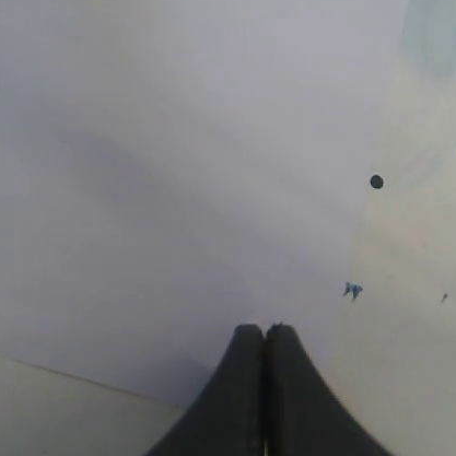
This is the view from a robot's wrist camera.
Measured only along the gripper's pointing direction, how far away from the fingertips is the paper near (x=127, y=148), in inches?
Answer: 1.0 in
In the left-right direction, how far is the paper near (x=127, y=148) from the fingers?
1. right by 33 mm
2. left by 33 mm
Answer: 2
